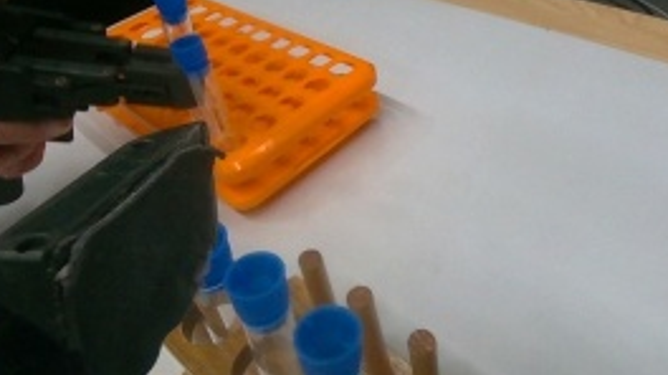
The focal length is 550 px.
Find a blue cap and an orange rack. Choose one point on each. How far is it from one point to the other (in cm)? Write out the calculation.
Blue cap: pixel (327, 335), depth ≈ 13.5 cm
Orange rack: pixel (294, 82), depth ≈ 36.3 cm
Difference across the image ≈ 9.5 cm
Depth difference = 36.3 - 13.5 = 22.8 cm
Distance = √(difference across the image² + depth difference²) = √(9.5² + 22.8²) = 24.7 cm
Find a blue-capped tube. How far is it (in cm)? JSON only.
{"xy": [256, 285], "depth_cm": 14.7}
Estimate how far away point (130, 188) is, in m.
0.068
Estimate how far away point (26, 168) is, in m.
0.317
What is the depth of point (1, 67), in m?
0.256
